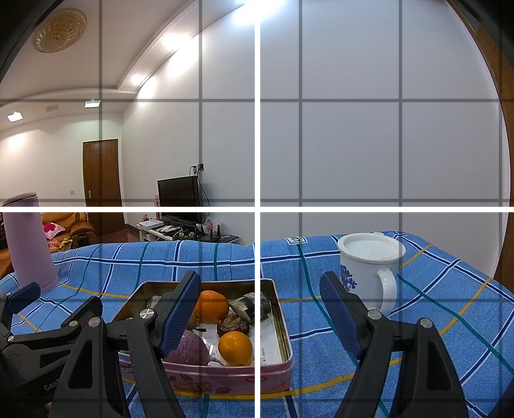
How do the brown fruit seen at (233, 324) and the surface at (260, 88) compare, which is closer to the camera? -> the brown fruit seen at (233, 324)
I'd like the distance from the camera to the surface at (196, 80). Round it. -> around 5 feet
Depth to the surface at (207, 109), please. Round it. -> around 5 feet
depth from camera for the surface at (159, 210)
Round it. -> around 7 feet
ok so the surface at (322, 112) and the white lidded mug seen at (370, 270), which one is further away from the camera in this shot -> the surface at (322, 112)
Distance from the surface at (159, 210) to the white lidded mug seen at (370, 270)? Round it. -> around 8 feet
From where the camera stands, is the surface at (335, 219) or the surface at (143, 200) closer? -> the surface at (335, 219)
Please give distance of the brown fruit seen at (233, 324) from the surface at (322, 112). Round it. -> around 4 feet
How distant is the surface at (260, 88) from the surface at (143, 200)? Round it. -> around 9 feet
